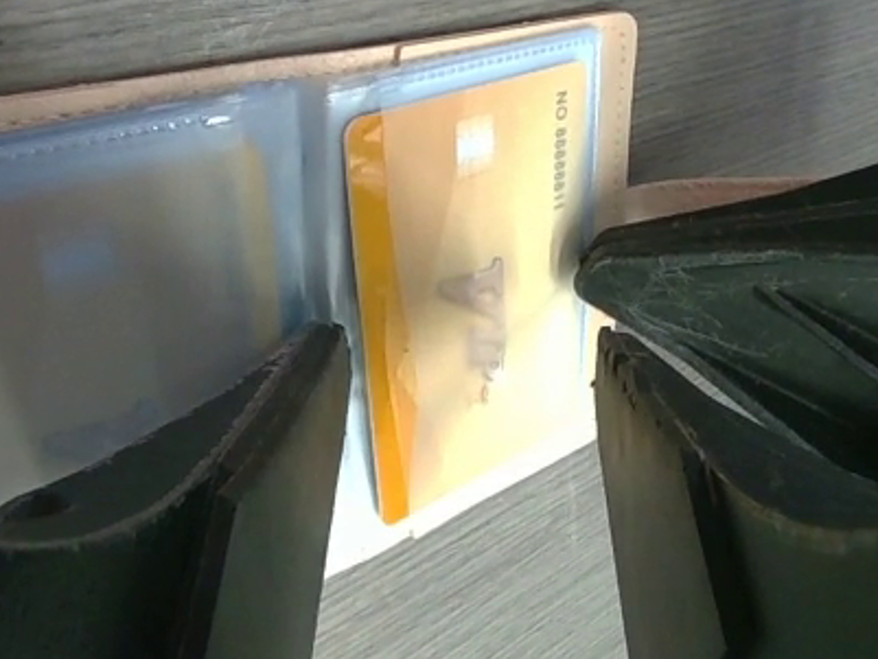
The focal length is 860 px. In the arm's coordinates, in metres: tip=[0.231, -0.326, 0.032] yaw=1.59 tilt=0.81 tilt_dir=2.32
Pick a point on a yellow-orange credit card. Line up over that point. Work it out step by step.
Yellow-orange credit card: pixel (463, 283)
Where the gripper would land: (416, 317)
Offset right in the image ≈ 0.010 m
Offset up in the image ≈ 0.004 m
Image right, in the arm's axes = (cos(yaw), sin(yaw)) = (cos(1.59), sin(1.59)) = (-0.019, 1.000)
Image up, in the arm's axes = (-sin(yaw), cos(yaw)) = (-1.000, -0.019)
Move = offset right × image right + offset up × image up = 0.010 × (-0.019, 1.000) + 0.004 × (-1.000, -0.019) = (-0.004, 0.010) m
Target = tip + move = (0.231, -0.326) + (-0.004, 0.010) = (0.227, -0.316) m
Length of the move = √((-0.004)² + 0.010²) = 0.011 m
Lined up already (within 0.02 m)? 0.011 < 0.02, so yes
